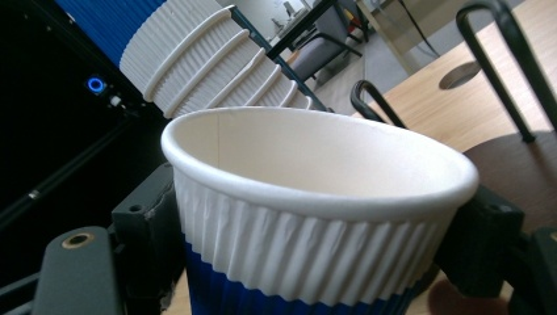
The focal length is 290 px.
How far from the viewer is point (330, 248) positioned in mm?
48

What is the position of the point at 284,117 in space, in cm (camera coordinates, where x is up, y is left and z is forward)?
(1.4, -0.2, 9.9)

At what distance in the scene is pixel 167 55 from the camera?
0.153 meters

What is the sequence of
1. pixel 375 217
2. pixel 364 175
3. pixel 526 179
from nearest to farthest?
pixel 375 217 < pixel 364 175 < pixel 526 179

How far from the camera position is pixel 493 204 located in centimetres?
6.5

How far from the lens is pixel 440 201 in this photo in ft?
0.163

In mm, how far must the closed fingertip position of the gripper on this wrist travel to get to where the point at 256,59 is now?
88

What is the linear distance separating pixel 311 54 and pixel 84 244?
3.360m

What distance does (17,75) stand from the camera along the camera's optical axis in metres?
1.126

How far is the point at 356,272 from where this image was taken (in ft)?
0.166

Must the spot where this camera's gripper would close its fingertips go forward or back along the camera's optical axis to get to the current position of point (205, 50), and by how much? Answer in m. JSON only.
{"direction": "forward", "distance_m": 0.043}

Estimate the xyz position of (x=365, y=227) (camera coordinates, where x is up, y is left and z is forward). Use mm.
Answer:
(-12, -14, 47)

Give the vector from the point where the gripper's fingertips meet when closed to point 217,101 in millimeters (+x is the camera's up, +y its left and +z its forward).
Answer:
(38, 43, 48)

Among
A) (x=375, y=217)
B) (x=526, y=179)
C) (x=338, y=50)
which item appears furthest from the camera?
(x=338, y=50)

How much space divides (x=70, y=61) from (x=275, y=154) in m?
1.551

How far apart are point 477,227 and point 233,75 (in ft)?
0.442

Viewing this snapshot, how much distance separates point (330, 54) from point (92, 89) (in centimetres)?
250.7

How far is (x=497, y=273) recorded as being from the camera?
66mm

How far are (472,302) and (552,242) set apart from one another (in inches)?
5.77

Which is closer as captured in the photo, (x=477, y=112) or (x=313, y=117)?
(x=313, y=117)

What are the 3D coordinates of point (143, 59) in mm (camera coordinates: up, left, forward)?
(53, 73, 155)

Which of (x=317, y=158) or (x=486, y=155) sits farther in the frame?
(x=486, y=155)

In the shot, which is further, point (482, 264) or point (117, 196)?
point (117, 196)

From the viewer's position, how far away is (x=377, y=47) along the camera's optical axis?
114.40 inches

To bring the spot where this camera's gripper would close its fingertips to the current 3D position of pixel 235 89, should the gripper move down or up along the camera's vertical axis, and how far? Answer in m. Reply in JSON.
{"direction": "up", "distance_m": 0.045}

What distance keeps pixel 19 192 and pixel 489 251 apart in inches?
50.38

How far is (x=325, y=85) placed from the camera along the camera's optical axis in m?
3.347
